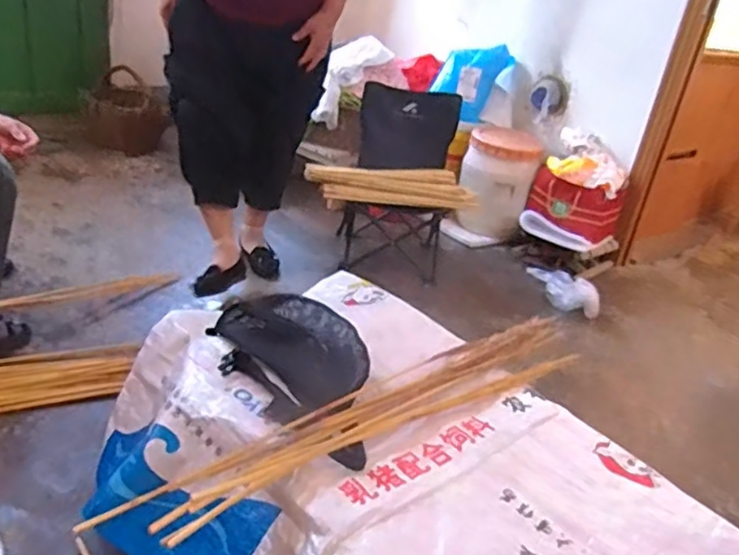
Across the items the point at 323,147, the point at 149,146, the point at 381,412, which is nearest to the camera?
the point at 381,412

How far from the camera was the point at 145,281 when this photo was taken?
1.723m

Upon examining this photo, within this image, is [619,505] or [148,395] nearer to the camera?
[619,505]

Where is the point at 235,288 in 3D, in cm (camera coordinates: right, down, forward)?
(-33.7, 2.7, 163.3)

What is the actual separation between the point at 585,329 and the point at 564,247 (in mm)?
331

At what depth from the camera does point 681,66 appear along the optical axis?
6.109 feet

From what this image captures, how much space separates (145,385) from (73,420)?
23.9cm

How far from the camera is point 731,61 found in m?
2.147

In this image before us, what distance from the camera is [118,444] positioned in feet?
3.529

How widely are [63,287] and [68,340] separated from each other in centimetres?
23.6

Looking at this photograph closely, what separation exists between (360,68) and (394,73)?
0.407 feet

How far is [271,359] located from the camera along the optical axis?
1022mm

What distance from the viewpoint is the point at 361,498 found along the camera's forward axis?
78.5cm

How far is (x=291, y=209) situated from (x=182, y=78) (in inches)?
28.59

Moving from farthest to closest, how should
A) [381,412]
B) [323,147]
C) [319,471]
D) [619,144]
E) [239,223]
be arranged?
[323,147]
[619,144]
[239,223]
[381,412]
[319,471]

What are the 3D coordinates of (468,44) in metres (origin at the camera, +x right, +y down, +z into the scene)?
(0.351, -0.824, 2.272)

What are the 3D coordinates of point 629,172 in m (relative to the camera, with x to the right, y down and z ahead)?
(0.817, -0.331, 2.014)

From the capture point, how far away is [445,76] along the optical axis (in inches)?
87.03

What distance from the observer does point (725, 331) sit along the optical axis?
186.0 cm

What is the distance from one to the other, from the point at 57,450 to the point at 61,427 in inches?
2.59

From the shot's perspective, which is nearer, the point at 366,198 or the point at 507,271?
the point at 366,198

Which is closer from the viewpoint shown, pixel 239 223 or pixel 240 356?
pixel 240 356

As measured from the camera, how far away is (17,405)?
1269 mm
